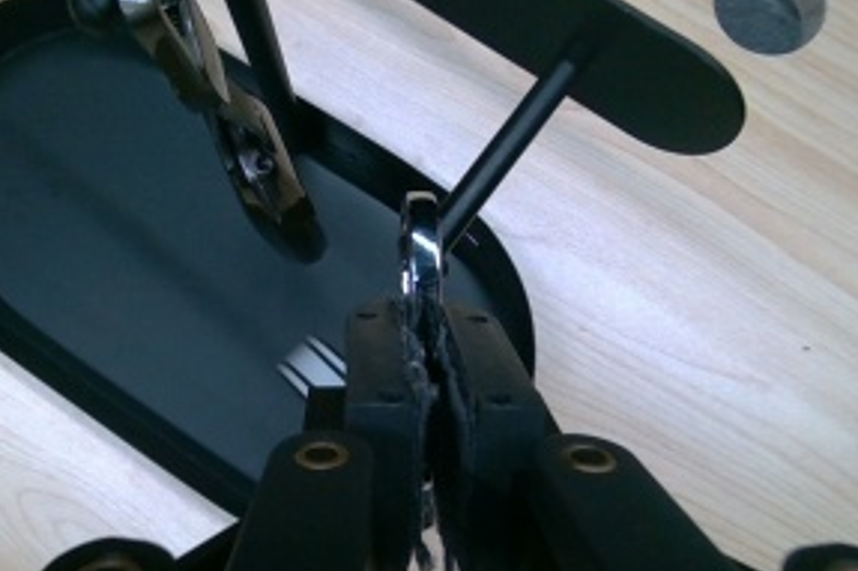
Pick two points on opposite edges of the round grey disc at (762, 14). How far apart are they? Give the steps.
Actual size ≈ 4.9 cm
Edge pixels: (715, 14), (823, 14)
Size in the image = 823 − 715 = 108 px
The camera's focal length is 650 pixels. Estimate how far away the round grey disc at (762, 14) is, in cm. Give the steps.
Depth = focal length × actual size ÷ size in the image = 650 × 4.9 ÷ 108 = 29.5 cm
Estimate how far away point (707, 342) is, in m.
0.279
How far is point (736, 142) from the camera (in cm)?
28.8
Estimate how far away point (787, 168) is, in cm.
28.6
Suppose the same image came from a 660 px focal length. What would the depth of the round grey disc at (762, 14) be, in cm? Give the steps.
Depth = focal length × actual size ÷ size in the image = 660 × 4.9 ÷ 108 = 29.9 cm
